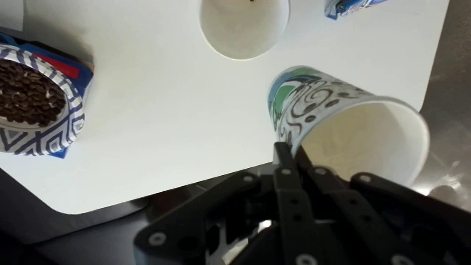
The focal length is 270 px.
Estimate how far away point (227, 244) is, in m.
0.112
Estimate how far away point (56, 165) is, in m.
0.486
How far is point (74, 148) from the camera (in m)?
0.467
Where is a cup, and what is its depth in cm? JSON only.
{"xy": [243, 24], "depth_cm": 33.1}
